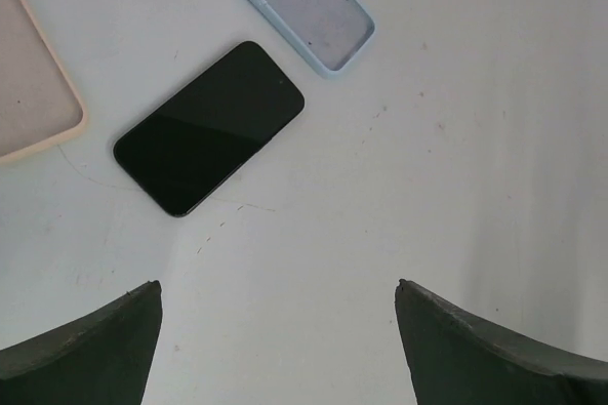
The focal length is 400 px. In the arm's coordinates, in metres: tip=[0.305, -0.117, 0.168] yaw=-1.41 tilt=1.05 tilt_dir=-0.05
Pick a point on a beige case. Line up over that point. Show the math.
Beige case: pixel (13, 84)
Going straight down, the gripper lands at: (208, 291)
Gap right in the picture ≈ -0.132 m
Gap up in the picture ≈ 0.136 m
Picture right, in the arm's axes = (cos(yaw), sin(yaw)) = (cos(-1.41), sin(-1.41)) = (0.160, -0.987)
Picture up, in the arm's axes = (-sin(yaw), cos(yaw)) = (0.987, 0.160)
Move = gap right × picture right + gap up × picture up = -0.132 × (0.160, -0.987) + 0.136 × (0.987, 0.160) = (0.113, 0.152) m
Goal = tip + move = (0.305, -0.117) + (0.113, 0.152) = (0.418, 0.035) m
Distance to move = √(0.113² + 0.152²) = 0.189 m
Already lined up (within 0.02 m)? 0.189 ≥ 0.02, so no
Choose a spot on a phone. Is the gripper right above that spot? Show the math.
Phone: pixel (208, 127)
Going straight down, the gripper lands at: (208, 291)
Gap right in the picture ≈ -0.004 m
Gap up in the picture ≈ 0.121 m
Picture right, in the arm's axes = (cos(yaw), sin(yaw)) = (cos(-1.41), sin(-1.41)) = (0.160, -0.987)
Picture up, in the arm's axes = (-sin(yaw), cos(yaw)) = (0.987, 0.160)
Move = gap right × picture right + gap up × picture up = -0.004 × (0.160, -0.987) + 0.121 × (0.987, 0.160) = (0.119, 0.023) m
Goal = tip + move = (0.305, -0.117) + (0.119, 0.023) = (0.424, -0.094) m
Distance to move = √(0.119² + 0.023²) = 0.121 m
Lined up (within 0.02 m)? 0.121 ≥ 0.02, so no
